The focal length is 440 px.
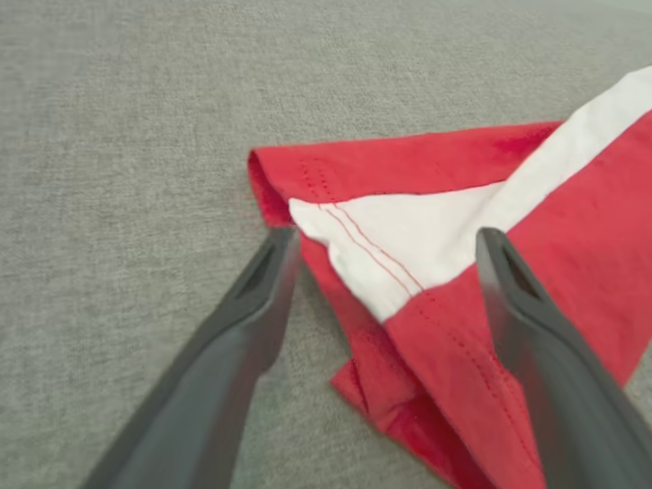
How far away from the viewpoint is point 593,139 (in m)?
0.15

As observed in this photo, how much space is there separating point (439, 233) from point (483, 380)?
1.74 inches

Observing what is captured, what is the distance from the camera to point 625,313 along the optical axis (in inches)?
4.58

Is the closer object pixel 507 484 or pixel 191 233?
pixel 507 484

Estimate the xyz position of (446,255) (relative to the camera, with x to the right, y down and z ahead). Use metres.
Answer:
(0.034, 0.003, 0.121)

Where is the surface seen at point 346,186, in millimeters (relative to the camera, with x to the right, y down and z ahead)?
(7, -18, 139)

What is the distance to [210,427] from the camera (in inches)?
2.64

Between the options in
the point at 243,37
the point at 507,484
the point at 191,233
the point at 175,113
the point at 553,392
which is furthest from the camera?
the point at 243,37

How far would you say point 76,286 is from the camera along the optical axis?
11.4cm

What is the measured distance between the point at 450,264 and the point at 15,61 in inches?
6.32

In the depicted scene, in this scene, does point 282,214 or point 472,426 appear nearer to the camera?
point 472,426

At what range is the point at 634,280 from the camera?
0.12m

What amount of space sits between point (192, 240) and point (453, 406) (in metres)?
0.08

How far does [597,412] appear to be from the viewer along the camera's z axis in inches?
2.36

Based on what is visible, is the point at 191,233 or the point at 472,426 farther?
the point at 191,233

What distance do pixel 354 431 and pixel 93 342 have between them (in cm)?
6.5

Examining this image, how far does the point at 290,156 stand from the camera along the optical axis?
0.460ft

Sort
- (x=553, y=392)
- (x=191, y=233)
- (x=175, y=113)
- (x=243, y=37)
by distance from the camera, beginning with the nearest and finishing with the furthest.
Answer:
1. (x=553, y=392)
2. (x=191, y=233)
3. (x=175, y=113)
4. (x=243, y=37)

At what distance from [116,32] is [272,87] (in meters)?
0.07

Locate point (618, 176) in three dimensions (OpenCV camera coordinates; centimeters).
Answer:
(9.9, -2.3, 13.7)

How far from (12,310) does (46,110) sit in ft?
0.23

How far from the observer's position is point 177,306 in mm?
117

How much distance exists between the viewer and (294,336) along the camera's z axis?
0.389ft
